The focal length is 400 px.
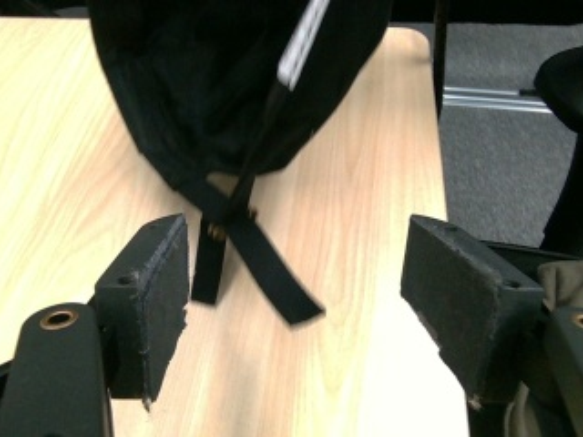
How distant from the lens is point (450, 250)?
86mm

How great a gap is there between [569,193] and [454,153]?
78.8 cm

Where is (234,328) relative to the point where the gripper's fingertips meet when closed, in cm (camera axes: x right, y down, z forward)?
(-3.6, 5.9, 12.2)

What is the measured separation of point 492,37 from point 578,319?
178.9 centimetres

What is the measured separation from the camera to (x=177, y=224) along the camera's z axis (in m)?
0.094

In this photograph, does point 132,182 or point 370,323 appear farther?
point 132,182

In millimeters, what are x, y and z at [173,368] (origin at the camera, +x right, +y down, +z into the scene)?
(-68, 86, 222)

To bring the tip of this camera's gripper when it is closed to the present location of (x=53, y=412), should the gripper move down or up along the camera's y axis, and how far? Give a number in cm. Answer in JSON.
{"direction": "down", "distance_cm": 1.7}

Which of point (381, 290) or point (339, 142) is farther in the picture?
point (339, 142)

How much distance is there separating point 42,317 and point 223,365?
174 millimetres

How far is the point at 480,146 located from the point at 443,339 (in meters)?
1.275

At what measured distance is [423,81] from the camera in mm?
361

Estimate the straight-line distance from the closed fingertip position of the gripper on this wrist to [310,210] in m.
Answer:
0.171

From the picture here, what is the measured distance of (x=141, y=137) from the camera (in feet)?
0.833

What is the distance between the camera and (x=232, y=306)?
0.798ft

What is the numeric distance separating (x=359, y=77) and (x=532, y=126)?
1139 mm

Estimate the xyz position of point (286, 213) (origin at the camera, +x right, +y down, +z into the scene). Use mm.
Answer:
(-4, -3, 282)

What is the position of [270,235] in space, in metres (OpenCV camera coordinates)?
(-0.015, 0.012, 0.272)

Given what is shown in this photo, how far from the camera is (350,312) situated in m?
0.242

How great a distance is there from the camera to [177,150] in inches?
10.16

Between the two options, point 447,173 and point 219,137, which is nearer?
point 219,137

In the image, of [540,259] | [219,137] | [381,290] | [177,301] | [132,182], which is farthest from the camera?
[540,259]

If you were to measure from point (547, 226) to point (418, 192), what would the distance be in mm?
315

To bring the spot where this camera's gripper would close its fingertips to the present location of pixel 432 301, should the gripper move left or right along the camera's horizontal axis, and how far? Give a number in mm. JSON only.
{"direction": "right", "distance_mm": 31}

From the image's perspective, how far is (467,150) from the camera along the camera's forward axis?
121.6 centimetres

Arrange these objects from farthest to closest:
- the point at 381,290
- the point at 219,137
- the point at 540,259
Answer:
the point at 540,259 > the point at 219,137 > the point at 381,290

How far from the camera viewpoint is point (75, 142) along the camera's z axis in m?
0.324
